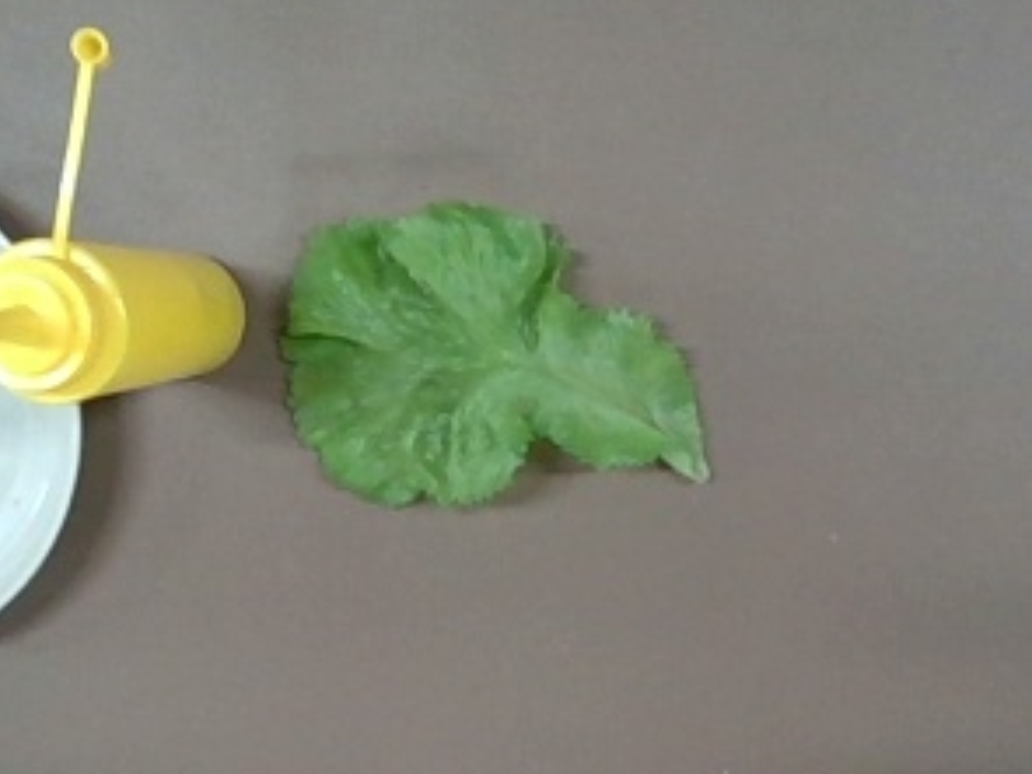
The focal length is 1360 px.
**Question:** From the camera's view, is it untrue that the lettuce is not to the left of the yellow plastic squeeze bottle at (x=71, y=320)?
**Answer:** no

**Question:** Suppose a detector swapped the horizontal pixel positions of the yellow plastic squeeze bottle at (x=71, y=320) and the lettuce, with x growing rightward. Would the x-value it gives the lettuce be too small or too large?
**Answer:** too small

